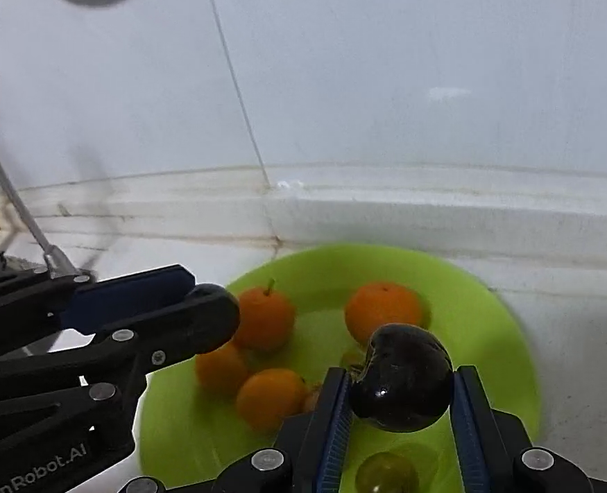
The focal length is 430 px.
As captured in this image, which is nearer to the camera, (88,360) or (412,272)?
(88,360)

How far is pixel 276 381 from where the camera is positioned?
0.676 ft

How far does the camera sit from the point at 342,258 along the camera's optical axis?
0.280 metres

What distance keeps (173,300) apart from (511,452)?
13.6 centimetres

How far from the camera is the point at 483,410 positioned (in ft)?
0.289

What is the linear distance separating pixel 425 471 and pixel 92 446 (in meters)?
0.149

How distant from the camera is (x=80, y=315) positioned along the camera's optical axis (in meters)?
0.147

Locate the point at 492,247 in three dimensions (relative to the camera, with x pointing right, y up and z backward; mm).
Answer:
(123, 0, -262)

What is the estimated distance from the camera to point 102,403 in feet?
0.291

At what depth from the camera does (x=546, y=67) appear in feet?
0.608

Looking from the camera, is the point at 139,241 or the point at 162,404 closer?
the point at 162,404

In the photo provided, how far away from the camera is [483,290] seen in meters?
0.223

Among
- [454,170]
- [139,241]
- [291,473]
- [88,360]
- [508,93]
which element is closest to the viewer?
[291,473]

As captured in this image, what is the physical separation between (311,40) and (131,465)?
27.5 cm

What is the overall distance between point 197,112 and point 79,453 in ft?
0.883

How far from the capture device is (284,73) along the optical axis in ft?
0.839

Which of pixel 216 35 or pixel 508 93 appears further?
pixel 216 35

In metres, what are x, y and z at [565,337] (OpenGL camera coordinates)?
(0.147, -0.052, -0.206)

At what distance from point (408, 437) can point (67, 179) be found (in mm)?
450

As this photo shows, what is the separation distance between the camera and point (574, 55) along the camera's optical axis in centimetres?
17.3

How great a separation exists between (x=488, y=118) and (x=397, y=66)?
0.200 ft

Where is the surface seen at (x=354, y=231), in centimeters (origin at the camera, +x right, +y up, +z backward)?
(3.6, 1.1, -30.1)

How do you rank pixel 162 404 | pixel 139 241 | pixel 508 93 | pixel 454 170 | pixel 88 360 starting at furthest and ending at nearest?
pixel 139 241, pixel 454 170, pixel 162 404, pixel 508 93, pixel 88 360
